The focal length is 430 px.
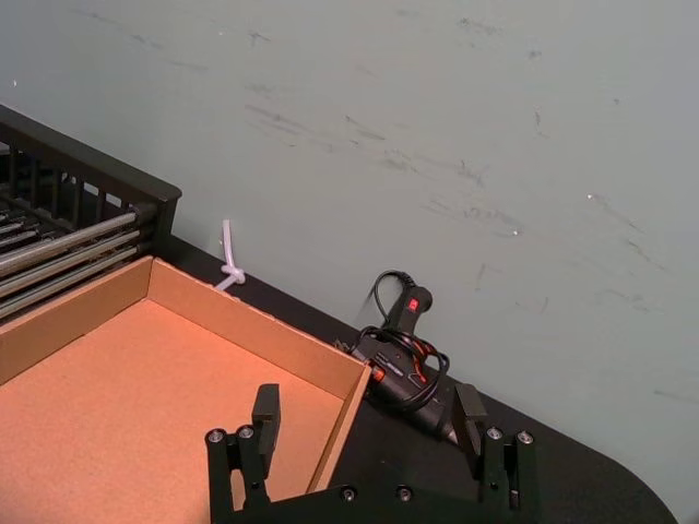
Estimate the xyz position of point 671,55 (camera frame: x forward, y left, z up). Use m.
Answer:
(0.304, -0.227, 0.152)

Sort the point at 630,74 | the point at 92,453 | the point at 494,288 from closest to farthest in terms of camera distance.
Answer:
the point at 92,453 → the point at 630,74 → the point at 494,288

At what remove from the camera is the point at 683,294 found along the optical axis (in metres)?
0.354

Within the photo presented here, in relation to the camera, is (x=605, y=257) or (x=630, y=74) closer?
(x=630, y=74)

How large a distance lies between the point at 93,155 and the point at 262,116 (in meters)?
0.148

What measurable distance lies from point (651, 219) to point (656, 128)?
7.1 cm

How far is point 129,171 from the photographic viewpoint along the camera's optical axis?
0.356 meters

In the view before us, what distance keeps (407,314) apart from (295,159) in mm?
178

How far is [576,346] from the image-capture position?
394mm

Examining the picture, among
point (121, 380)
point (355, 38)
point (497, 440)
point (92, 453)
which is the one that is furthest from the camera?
point (355, 38)

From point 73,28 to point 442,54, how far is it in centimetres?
36.6

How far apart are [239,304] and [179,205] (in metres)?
0.180

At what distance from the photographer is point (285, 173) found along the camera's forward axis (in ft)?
1.355

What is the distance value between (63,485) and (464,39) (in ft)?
1.287

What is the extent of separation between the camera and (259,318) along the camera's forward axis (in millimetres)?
340

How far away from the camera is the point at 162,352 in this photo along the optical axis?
317mm

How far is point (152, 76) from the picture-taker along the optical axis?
0.418 m

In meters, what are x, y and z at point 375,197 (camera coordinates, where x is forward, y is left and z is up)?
(0.397, -0.021, 0.066)

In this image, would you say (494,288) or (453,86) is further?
(494,288)

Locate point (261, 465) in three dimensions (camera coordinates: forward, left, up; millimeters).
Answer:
(145, 31, -67)

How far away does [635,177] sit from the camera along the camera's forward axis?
13.17 inches

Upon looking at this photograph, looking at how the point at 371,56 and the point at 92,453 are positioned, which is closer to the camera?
the point at 92,453

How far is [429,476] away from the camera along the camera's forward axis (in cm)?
30.9
